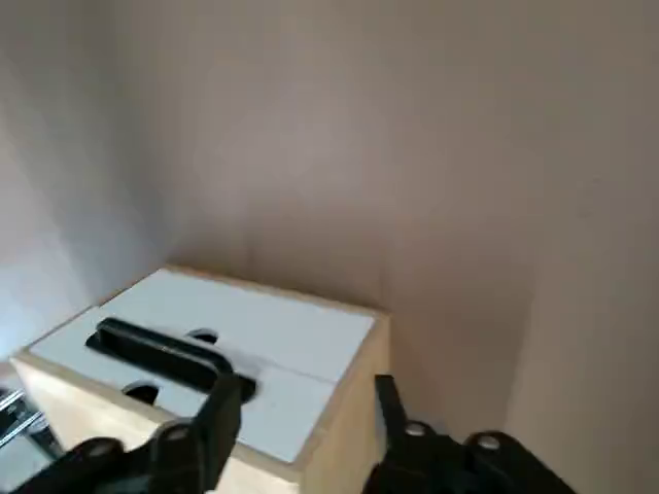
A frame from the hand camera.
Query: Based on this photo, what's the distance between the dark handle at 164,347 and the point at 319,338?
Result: approximately 14.7 cm
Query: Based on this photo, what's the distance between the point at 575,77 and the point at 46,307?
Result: approximately 96.5 cm
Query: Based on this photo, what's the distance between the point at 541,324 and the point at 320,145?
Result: approximately 26.4 cm
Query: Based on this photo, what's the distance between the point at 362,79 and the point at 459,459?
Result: approximately 30.5 cm
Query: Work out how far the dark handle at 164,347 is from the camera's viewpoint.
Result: approximately 36.0 cm
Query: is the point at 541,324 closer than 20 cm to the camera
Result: no
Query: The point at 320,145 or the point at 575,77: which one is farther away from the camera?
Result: the point at 320,145
